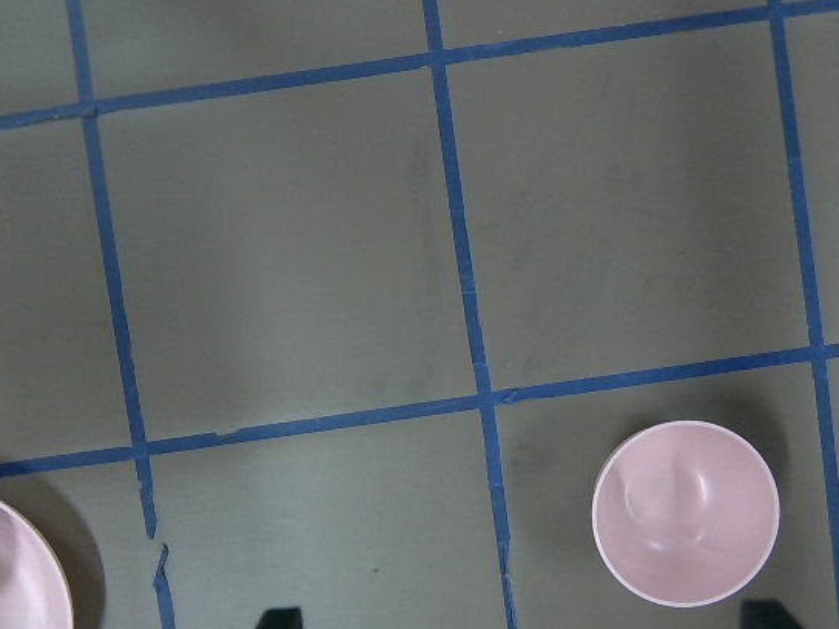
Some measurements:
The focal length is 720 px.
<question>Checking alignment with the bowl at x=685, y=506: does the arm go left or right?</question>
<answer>Right for the bowl at x=685, y=506.</answer>
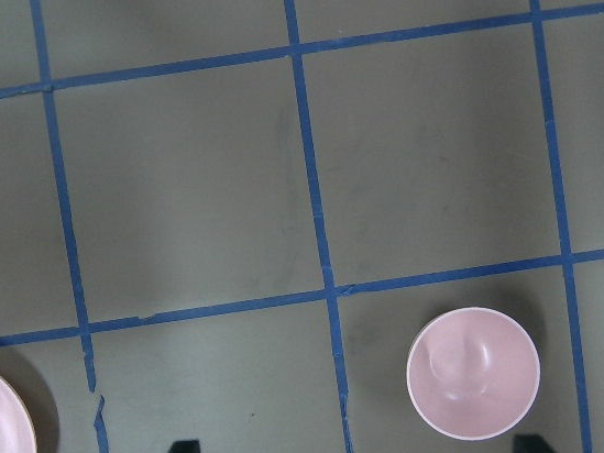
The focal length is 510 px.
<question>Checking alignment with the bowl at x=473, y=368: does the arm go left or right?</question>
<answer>Right for the bowl at x=473, y=368.</answer>
